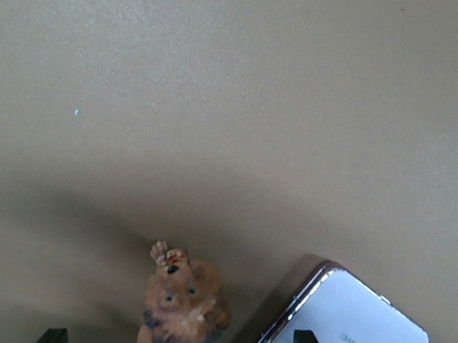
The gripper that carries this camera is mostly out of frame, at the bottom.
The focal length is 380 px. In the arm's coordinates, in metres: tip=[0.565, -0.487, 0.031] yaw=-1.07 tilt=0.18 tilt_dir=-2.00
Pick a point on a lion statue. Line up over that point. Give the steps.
Lion statue: pixel (175, 332)
Spot straight below the gripper: (182, 338)
Gap right in the picture ≈ -0.003 m
Gap up in the picture ≈ 0.017 m
Picture right, in the arm's axes = (cos(yaw), sin(yaw)) = (cos(-1.07), sin(-1.07)) = (0.480, -0.877)
Picture up, in the arm's axes = (-sin(yaw), cos(yaw)) = (0.877, 0.480)
Move = gap right × picture right + gap up × picture up = -0.003 × (0.480, -0.877) + 0.017 × (0.877, 0.480) = (0.013, 0.011) m
Goal = tip + move = (0.565, -0.487) + (0.013, 0.011) = (0.578, -0.476) m
Distance to move = √(0.013² + 0.011²) = 0.017 m
Lined up already (within 0.02 m)? 0.017 < 0.02, so yes
